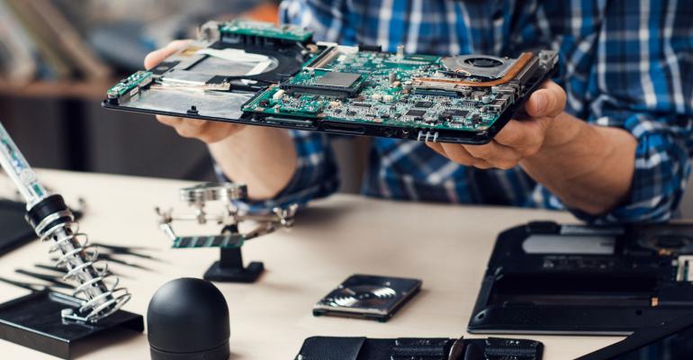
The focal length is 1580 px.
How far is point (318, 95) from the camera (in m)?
1.255
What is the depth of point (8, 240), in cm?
150.6
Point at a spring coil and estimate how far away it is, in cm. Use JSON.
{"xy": [85, 272], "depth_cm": 129.2}
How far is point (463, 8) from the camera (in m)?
1.618
